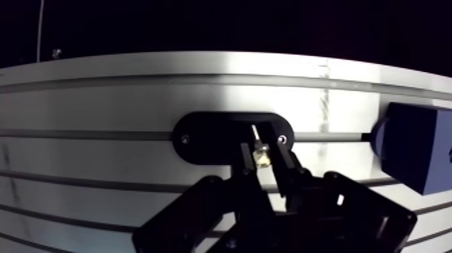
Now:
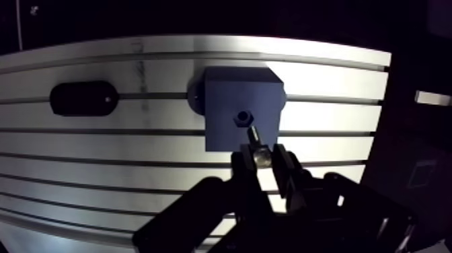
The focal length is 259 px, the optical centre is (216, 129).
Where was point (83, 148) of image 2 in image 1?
hidden
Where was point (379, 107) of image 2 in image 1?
out of view
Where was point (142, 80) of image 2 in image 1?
[324, 115]
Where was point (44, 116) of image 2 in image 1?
[145, 163]
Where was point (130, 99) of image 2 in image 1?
[304, 142]
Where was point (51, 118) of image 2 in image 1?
[160, 168]
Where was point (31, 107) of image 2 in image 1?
[122, 148]
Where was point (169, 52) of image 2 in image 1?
[354, 82]
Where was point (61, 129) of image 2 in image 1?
[173, 186]
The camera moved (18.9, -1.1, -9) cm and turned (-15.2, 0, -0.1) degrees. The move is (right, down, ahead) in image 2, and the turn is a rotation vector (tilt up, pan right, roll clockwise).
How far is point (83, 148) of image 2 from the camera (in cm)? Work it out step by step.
Match in image 1: hidden, so can't triangulate
Estimated depth: about 34.3 cm
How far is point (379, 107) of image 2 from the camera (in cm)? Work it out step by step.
Match in image 1: out of view, so can't triangulate
Estimated depth: about 31.8 cm
